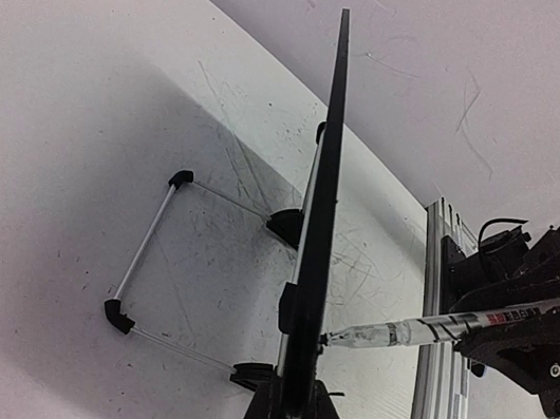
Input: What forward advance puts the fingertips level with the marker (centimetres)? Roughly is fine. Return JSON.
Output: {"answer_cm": 3}
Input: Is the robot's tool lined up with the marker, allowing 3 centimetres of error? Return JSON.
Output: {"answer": false}
